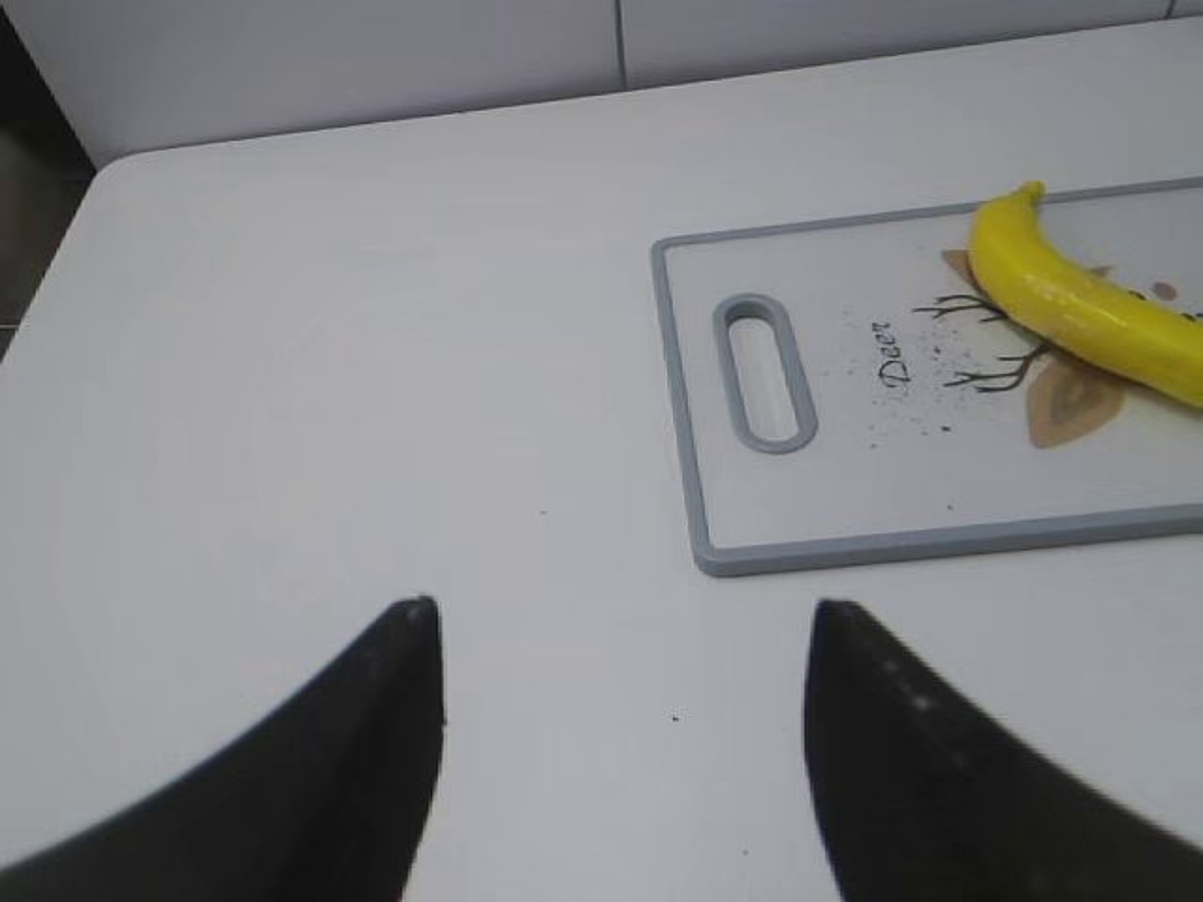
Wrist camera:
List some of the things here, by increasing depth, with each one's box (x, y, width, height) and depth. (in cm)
white cutting board: [652, 180, 551, 395], 42.4 cm
yellow banana: [968, 182, 235, 226], 44.3 cm

